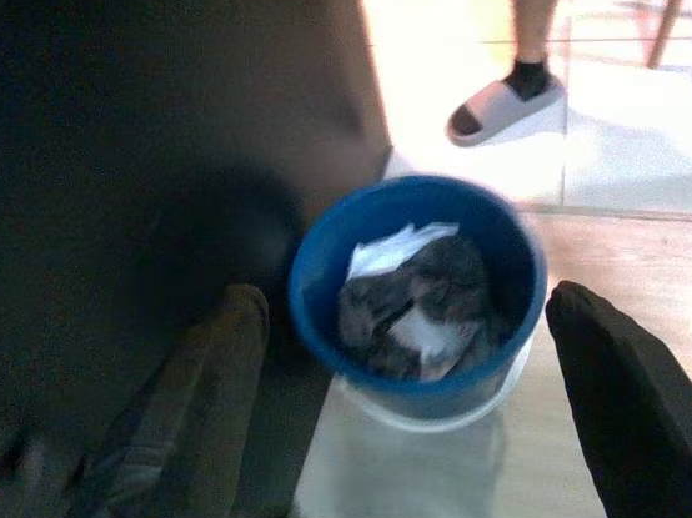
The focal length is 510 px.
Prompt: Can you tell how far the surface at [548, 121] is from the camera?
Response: 100.0 cm

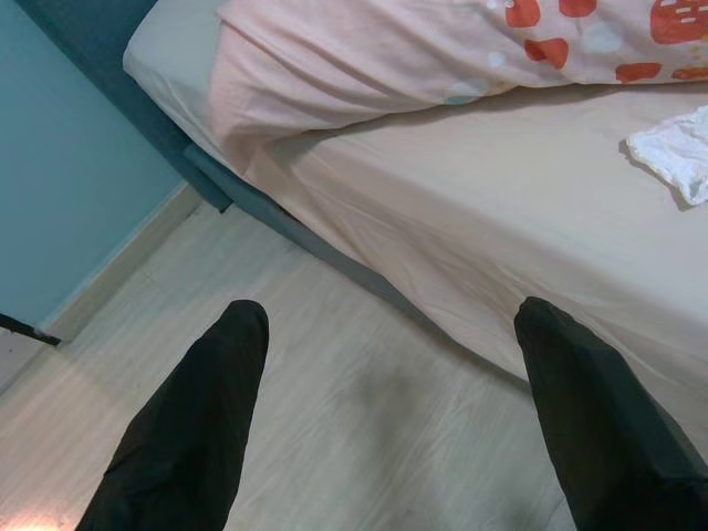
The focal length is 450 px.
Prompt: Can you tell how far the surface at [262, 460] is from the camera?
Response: 73.8 cm

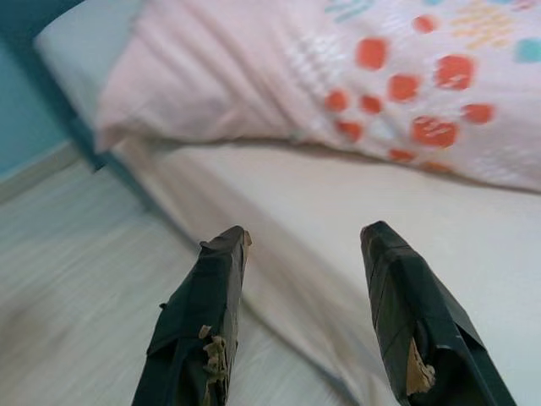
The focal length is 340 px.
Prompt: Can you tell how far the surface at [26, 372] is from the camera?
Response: 74.1 cm

